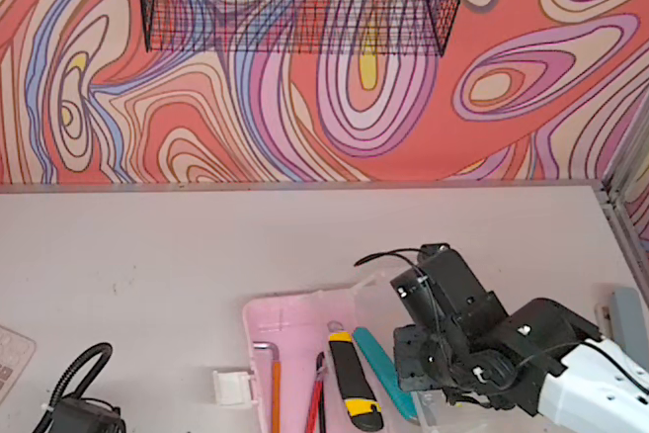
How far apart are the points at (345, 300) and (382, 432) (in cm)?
19.9
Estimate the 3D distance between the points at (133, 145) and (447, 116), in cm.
52.1
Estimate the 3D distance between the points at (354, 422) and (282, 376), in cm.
15.7
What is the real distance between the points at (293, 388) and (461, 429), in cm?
24.3
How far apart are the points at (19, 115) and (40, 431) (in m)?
0.63
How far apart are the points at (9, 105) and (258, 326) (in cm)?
52.9
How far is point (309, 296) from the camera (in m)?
0.99
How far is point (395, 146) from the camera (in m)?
1.23
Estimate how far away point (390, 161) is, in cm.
124.2
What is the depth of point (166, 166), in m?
1.25
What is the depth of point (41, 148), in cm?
121.9
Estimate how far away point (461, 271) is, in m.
0.63
